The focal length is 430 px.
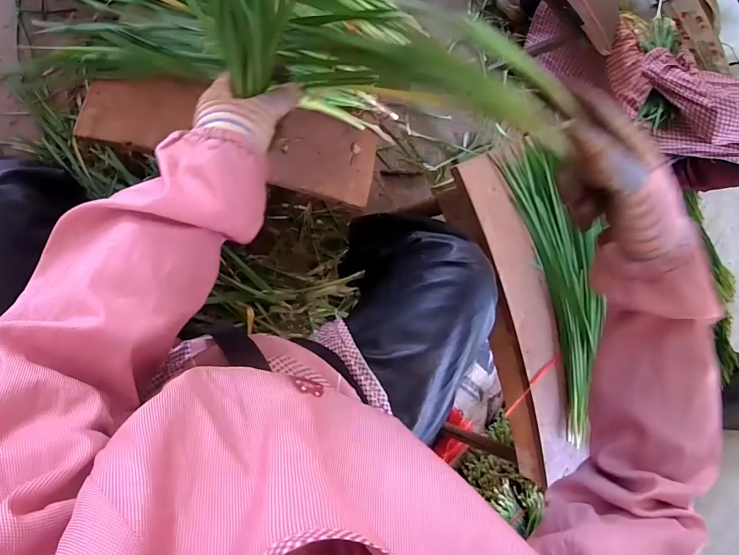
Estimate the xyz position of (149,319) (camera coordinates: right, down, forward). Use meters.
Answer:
(-0.131, 0.024, 0.229)

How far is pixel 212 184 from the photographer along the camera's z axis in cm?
26.7

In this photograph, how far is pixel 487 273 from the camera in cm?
51.0

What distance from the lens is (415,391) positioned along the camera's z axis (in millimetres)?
458

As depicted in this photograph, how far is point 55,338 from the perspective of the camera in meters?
0.183

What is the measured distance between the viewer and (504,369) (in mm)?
649

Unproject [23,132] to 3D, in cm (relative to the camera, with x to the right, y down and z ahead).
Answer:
(-64.3, -31.8, 59.1)

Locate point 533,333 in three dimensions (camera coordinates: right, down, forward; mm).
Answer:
(244, 74, 588)

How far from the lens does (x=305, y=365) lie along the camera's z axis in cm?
37.2

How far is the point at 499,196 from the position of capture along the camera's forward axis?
1.851ft

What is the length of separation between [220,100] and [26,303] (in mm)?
214

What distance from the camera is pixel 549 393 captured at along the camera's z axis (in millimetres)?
609

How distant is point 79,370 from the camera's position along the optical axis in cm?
19.7

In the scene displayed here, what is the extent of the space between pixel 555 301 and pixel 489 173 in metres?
0.209

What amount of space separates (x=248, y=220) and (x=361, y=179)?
0.792 feet
